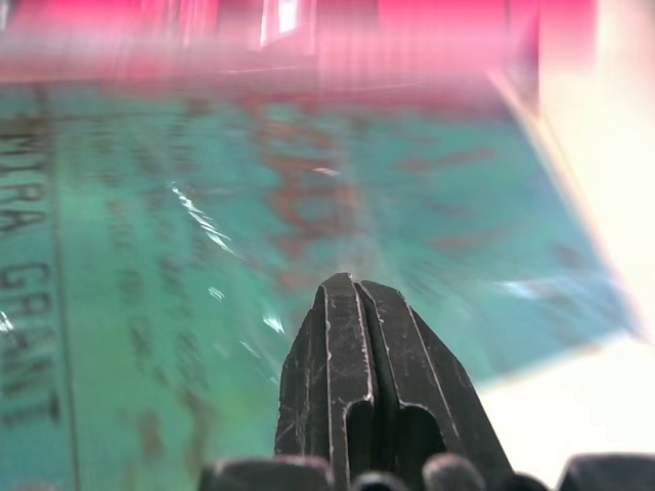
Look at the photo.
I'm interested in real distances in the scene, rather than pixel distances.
The segment joining the spot at (405, 338) and the spot at (418, 388) has a length of 1 cm.
The segment joining the spot at (408, 443) and the spot at (48, 167) has a length of 13 cm.
The segment joining the spot at (301, 385) and the spot at (402, 461) has a length of 2 cm.
